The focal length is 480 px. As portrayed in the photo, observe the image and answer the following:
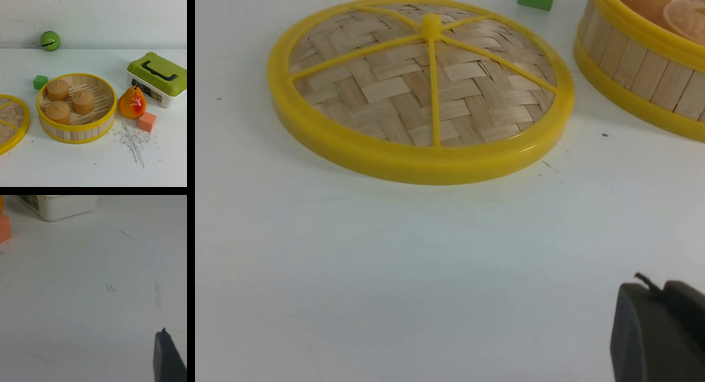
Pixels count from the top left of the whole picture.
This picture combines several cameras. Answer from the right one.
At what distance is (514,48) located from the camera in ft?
1.211

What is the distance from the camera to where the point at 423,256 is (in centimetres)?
25.0

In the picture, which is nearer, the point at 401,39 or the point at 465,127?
the point at 465,127

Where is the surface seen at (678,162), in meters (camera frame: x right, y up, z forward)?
(0.161, 0.020, 0.334)

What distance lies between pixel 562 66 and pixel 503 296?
219 mm

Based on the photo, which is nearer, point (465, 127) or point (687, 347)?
point (687, 347)

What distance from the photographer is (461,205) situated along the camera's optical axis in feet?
0.919

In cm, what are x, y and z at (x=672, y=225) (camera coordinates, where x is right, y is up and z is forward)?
(13.5, -2.1, 28.8)

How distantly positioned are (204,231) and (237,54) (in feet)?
0.566

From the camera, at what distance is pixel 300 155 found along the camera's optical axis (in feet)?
0.966

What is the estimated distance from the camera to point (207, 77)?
34.0 cm

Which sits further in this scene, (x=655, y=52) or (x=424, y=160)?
(x=655, y=52)

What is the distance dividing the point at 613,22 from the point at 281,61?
0.240m

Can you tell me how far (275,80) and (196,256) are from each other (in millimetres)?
130

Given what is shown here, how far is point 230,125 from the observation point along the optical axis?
0.308 metres

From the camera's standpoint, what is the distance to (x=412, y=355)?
0.690 ft

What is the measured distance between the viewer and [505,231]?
0.882ft
